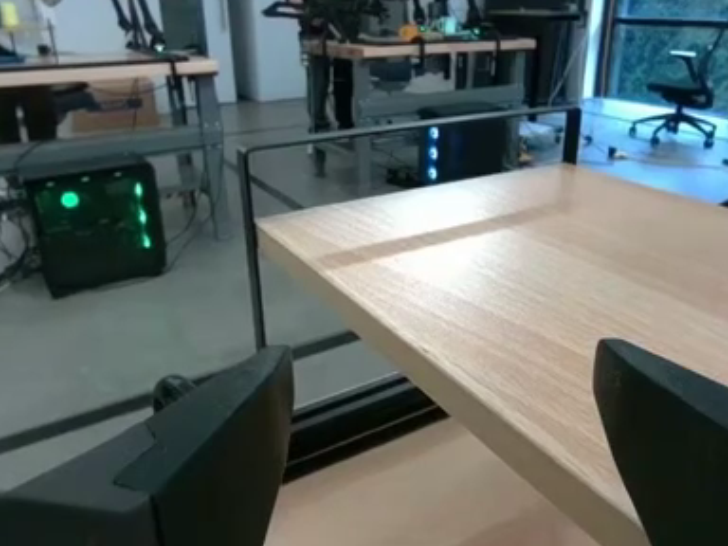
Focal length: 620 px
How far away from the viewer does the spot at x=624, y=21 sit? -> 16.4 feet
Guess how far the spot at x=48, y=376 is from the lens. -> 6.6 feet
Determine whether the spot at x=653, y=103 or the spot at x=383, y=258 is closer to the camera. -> The spot at x=383, y=258
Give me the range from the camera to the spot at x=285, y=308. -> 7.7 feet
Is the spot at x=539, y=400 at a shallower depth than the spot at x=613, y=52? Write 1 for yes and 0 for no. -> 1
